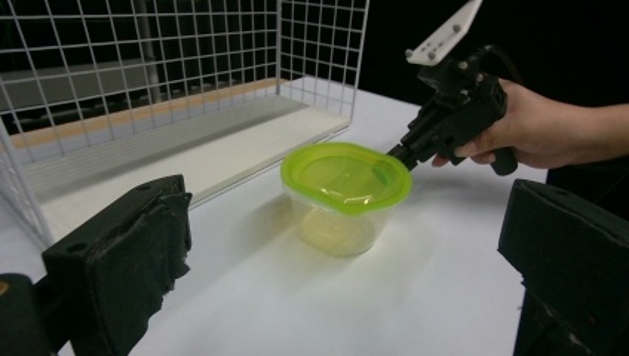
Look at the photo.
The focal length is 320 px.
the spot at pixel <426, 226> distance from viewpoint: 0.311m
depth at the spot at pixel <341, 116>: 0.505m
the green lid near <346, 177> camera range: 0.277m
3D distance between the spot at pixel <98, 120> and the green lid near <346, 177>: 0.397m
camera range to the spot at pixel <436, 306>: 0.232m
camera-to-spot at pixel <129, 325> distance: 0.065m
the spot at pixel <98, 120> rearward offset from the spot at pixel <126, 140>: 0.087m
